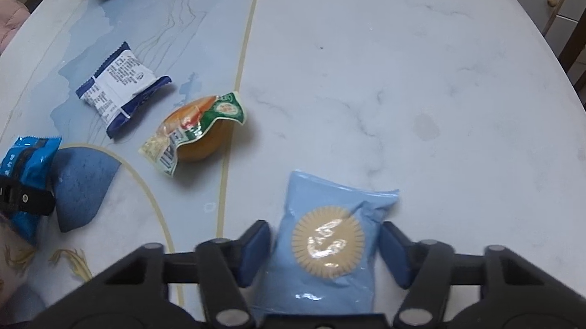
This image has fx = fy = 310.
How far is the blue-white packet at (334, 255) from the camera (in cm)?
14.3
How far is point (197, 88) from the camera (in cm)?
21.7
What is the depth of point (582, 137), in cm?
20.1
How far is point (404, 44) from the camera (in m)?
0.24
